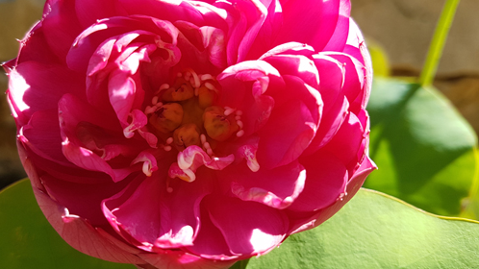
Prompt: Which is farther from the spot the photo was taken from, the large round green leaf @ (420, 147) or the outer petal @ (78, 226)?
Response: the large round green leaf

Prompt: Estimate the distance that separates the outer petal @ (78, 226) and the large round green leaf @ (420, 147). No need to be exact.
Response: 25 cm

